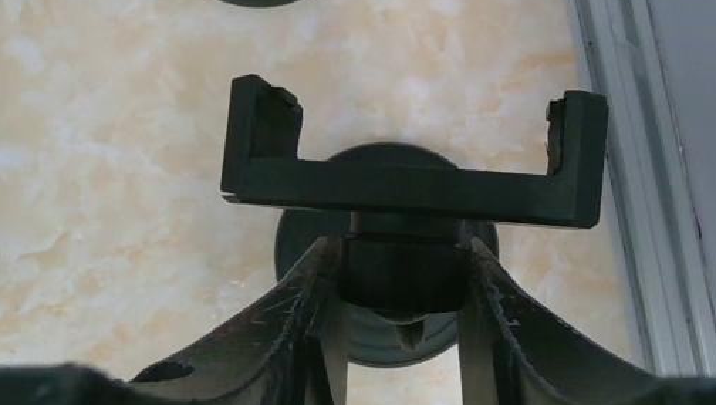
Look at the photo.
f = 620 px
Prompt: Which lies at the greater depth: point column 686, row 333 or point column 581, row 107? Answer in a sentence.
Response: Between point column 686, row 333 and point column 581, row 107, the more distant from the lens is point column 686, row 333.

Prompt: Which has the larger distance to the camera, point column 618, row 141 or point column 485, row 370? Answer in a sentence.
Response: Of the pair point column 618, row 141 and point column 485, row 370, the one farther out is point column 618, row 141.

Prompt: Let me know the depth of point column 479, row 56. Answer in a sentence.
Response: The camera is separated from point column 479, row 56 by 13.0 in.

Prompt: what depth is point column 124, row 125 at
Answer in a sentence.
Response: Point column 124, row 125 has a depth from the camera of 13.3 in.

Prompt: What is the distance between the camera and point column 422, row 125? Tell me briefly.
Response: Point column 422, row 125 sits 12.9 in from the camera.

